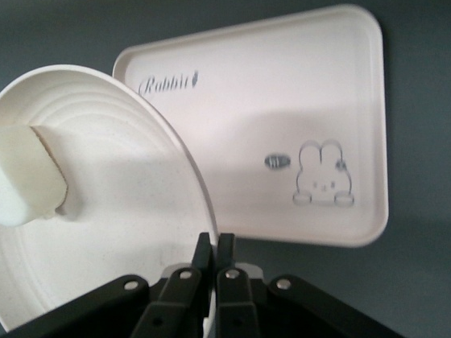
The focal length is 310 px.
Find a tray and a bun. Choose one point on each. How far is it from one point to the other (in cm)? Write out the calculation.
Tray: at (293, 96), depth ≈ 30.9 cm
Bun: at (15, 178), depth ≈ 18.5 cm
Difference in the image plane ≈ 20.3 cm
Depth difference = 30.9 - 18.5 = 12.4 cm
Distance = √(difference in the image plane² + depth difference²) = √(20.3² + 12.4²) = 23.8 cm
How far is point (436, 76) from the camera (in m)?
0.27
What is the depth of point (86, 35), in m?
0.41
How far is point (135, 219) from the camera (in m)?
0.20
